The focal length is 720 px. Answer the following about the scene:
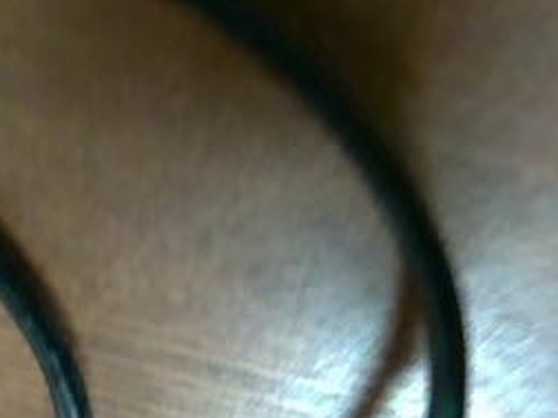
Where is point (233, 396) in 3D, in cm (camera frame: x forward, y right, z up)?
(11.6, -0.8, -3.1)

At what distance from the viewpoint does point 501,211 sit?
10.9cm

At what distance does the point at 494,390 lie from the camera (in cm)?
11.9

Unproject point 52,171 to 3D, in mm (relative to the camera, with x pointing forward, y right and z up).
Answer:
(101, -33, 6)

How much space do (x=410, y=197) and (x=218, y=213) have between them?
0.027 meters

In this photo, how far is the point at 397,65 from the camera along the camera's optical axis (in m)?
0.100

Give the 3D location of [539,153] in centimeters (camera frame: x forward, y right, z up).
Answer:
(10.6, 3.5, 0.7)

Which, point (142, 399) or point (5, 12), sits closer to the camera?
point (5, 12)

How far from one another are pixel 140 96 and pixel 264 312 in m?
0.038

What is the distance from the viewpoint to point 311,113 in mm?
102

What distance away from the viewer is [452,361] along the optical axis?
0.383 feet

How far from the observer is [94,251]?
106 millimetres

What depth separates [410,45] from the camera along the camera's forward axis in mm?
100

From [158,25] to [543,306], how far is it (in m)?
0.070

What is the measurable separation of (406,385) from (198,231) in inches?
1.66

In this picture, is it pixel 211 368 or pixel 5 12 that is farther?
pixel 211 368

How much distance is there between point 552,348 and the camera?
0.117 meters

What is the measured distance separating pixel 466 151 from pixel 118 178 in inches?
1.90

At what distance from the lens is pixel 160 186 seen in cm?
10.3

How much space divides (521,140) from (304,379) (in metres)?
0.047
